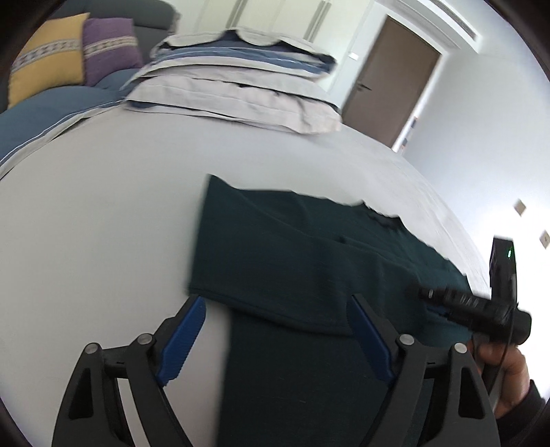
Query: Can the camera see the brown door right now?
Result: yes
Query: Point to the white bed. (Use 'null' if it's out of view.)
Result: [96, 241]
